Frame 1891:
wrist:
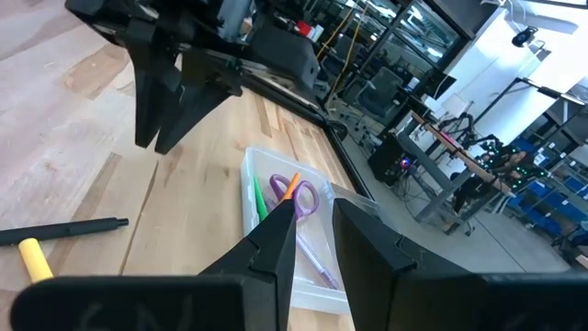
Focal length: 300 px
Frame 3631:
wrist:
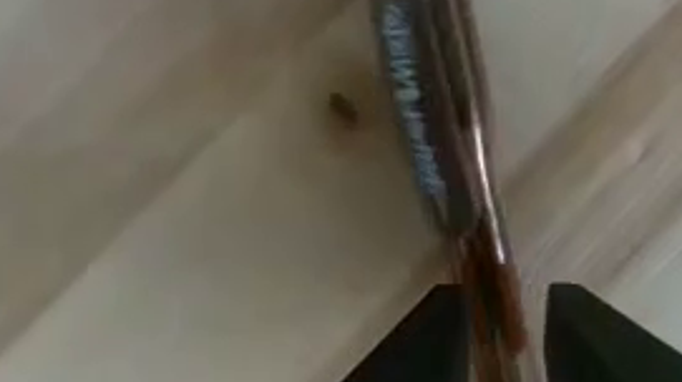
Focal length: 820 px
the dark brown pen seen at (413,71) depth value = 3.6in.
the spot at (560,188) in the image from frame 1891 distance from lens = 167.4in.
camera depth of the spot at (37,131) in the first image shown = 10.4in.
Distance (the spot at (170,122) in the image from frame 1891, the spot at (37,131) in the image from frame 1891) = 5.9in.
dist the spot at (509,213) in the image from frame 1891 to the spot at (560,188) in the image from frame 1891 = 29.3in.
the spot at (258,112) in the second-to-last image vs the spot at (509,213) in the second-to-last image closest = The spot at (258,112) in the second-to-last image.
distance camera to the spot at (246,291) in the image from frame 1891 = 1.4in.
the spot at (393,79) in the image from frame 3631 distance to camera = 3.7in.
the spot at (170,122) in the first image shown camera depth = 8.4in.
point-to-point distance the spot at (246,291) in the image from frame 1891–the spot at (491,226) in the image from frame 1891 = 195.0in.
